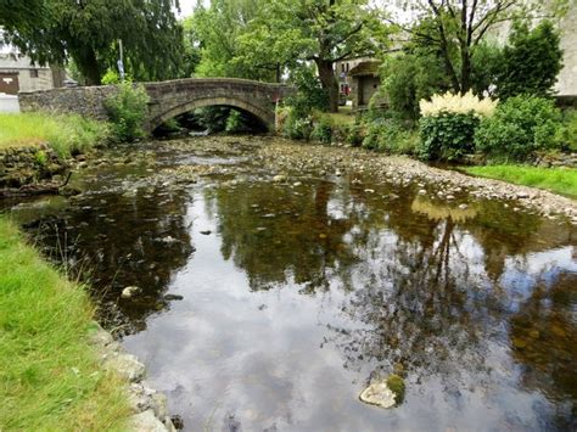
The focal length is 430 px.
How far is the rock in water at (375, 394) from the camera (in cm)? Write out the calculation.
Edge pixels: (359, 395), (396, 395)
True size ≈ 27.0 cm
Apparent size = 396 - 359 = 37 px
Depth = focal length * true size / apparent size = 430 * 27.0 / 37 = 313.8 cm
